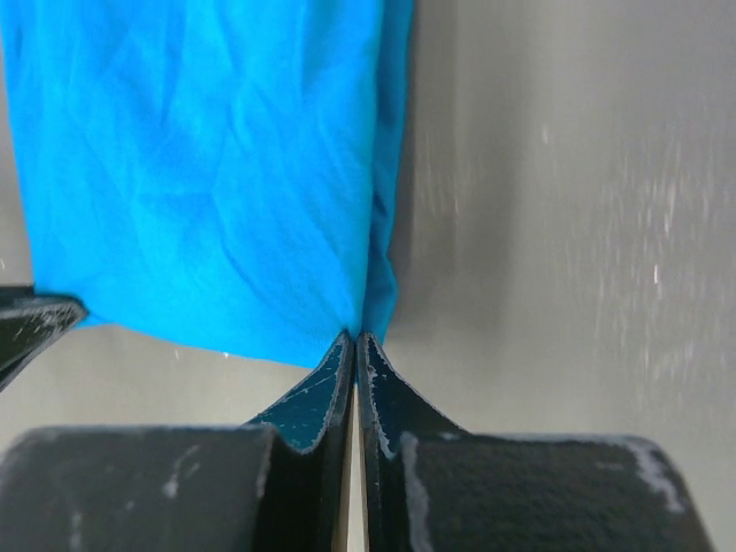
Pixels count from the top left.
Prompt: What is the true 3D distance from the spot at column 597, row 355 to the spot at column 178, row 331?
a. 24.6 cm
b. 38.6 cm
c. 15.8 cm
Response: c

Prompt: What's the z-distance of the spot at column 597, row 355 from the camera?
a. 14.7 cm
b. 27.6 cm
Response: a

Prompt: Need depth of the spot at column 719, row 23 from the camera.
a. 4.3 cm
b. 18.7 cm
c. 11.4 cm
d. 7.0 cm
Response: c

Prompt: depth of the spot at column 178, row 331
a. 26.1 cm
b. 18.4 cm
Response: b

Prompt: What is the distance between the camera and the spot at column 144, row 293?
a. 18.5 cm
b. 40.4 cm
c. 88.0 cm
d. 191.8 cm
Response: a

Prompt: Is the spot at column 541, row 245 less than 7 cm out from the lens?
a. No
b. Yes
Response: a

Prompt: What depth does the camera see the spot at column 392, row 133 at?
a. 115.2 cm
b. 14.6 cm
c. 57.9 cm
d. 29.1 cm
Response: b

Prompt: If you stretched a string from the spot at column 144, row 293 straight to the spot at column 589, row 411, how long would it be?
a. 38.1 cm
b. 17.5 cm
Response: b

